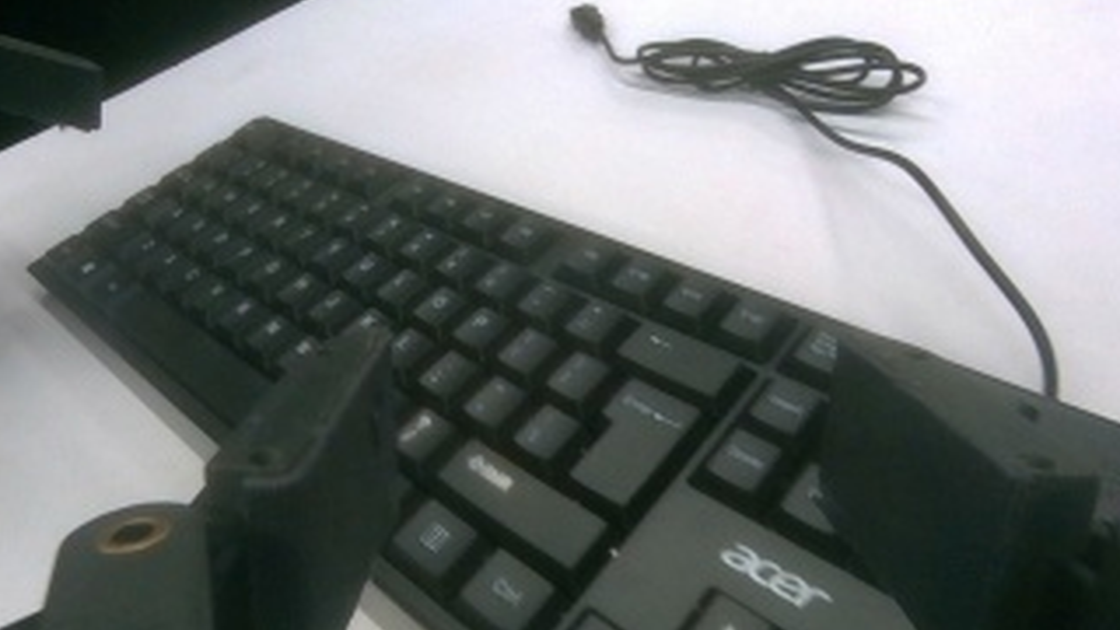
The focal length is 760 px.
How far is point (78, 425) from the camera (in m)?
0.26
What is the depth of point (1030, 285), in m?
0.23
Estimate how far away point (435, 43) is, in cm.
44.9
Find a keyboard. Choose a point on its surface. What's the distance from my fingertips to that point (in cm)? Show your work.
Where the fingertips would meet: pixel (601, 373), depth: about 11.2 cm
Keyboard: pixel (617, 558), depth: about 17.0 cm
Ahead = object depth - fingertip depth = 17.0 - 11.2 = 5.8 cm
Right of the fingertips: about 0.8 cm
Down from the fingertips: about 4.5 cm
Distance = sqrt(ahead^2 + right^2 + down^2) = sqrt(5.8^2 + 0.8^2 + 4.5^2) = 7.4 cm
